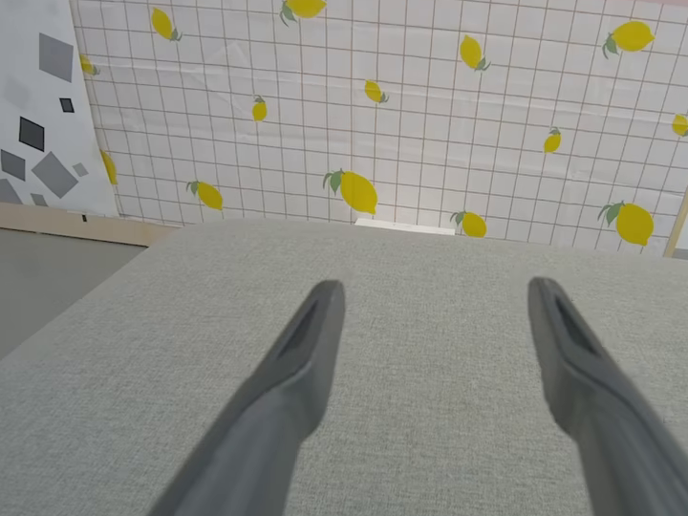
(1) Who is nearer to the camera, the spot at (616,4) or the spot at (322,75)? Format: JSON
Solution: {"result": "spot at (616,4)"}
(2) distance from the spot at (86,111) to the spot at (616,4) in inches? Format: JSON
Solution: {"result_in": 42.0}
(3) Can you tell if the spot at (253,235) is more than 10 inches away from the camera? Format: JSON
Solution: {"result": true}
(4) I want to know how far the spot at (282,302) is from the spot at (253,235). (Unit: inches) Format: JSON
Solution: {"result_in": 5.4}
(5) How far away from the viewer does the spot at (299,2) sit in inches? Format: JSON
Solution: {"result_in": 33.9}
